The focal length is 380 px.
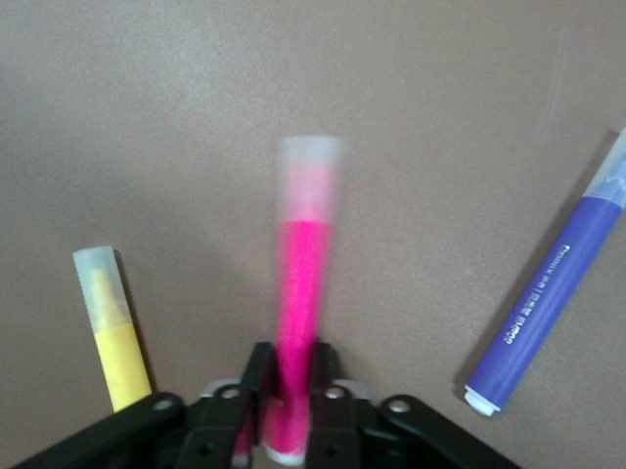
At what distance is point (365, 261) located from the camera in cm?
16.1

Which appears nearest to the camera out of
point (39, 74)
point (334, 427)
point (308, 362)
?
point (334, 427)

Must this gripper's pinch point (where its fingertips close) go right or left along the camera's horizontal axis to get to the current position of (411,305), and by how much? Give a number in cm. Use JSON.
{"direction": "right", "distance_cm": 5.0}

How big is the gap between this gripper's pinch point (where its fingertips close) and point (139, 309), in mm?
74

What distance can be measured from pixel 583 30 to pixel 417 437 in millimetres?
179

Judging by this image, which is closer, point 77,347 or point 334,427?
point 334,427

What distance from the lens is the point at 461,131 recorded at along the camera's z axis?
0.532 feet

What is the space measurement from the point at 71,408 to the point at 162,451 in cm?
8.6

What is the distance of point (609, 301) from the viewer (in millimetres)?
154

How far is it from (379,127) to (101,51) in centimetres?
13.2

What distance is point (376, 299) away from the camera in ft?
0.52

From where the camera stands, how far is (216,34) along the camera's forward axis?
171 mm

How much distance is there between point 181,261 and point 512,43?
6.80 inches

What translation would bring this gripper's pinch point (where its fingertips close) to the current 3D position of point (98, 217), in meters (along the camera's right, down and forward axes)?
(-0.087, -0.072, 0.004)

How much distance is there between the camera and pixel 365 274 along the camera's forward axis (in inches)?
6.32

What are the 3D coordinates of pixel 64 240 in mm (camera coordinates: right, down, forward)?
(-113, 1, 169)

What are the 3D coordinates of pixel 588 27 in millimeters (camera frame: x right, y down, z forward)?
(117, -91, 162)

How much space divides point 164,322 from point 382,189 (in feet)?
0.36

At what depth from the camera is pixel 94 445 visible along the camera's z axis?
0.09 m

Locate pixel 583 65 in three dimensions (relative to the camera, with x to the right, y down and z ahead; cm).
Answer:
(11.5, -7.4, 16.1)

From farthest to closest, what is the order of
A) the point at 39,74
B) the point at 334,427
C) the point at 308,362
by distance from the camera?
1. the point at 39,74
2. the point at 308,362
3. the point at 334,427

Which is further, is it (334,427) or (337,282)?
(337,282)

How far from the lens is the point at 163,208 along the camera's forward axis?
0.548 feet

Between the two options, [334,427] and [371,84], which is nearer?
[334,427]

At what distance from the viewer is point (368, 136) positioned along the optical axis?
16.4cm

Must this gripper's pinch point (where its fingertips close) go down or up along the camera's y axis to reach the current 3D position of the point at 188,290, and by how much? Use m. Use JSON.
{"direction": "up", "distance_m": 0.040}

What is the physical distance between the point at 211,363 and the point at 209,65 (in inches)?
5.20
